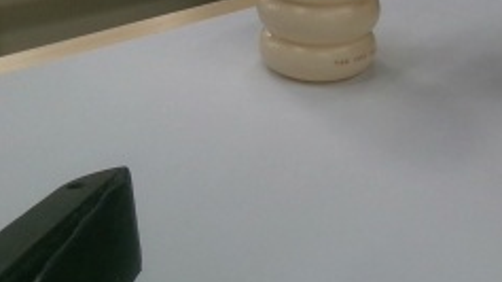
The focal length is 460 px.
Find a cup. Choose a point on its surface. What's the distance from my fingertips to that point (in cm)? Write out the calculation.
Where the fingertips would meet: at (349, 183), depth ≈ 11.4 cm
Cup: at (320, 7), depth ≈ 34.6 cm
Ahead = object depth - fingertip depth = 34.6 - 11.4 = 23.2 cm
Right of the fingertips ≈ -0.1 cm
Down from the fingertips ≈ -11.7 cm
Total distance = sqrt(ahead^2 + right^2 + down^2) = sqrt(23.2^2 + (-0.1)^2 + (-11.7)^2) = 26.0 cm
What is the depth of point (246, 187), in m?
0.268
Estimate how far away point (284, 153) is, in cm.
29.8
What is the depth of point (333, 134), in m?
0.319
